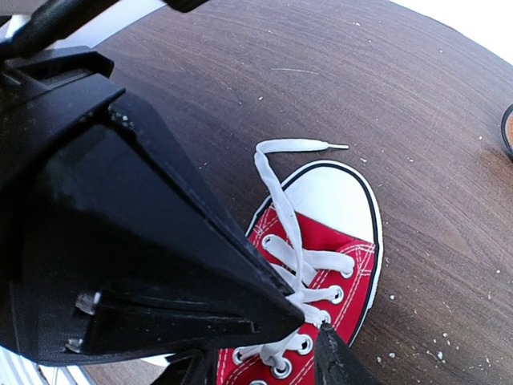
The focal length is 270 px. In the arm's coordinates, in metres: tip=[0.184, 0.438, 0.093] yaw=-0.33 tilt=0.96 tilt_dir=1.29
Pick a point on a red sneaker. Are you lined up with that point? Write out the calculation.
Red sneaker: at (325, 242)
Going straight down, the gripper lands at: (265, 336)
Offset right in the image ≈ 0.031 m
Offset up in the image ≈ 0.051 m
Image right, in the arm's axes = (cos(yaw), sin(yaw)) = (cos(-0.33), sin(-0.33)) = (0.946, -0.324)
Image up, in the arm's axes = (-sin(yaw), cos(yaw)) = (0.324, 0.946)
Move = offset right × image right + offset up × image up = 0.031 × (0.946, -0.324) + 0.051 × (0.324, 0.946) = (0.046, 0.038) m
Goal = tip + move = (0.184, 0.438) + (0.046, 0.038) = (0.230, 0.476) m
Distance to move = √(0.046² + 0.038²) = 0.060 m
Lined up (within 0.02 m)? 0.060 ≥ 0.02, so no
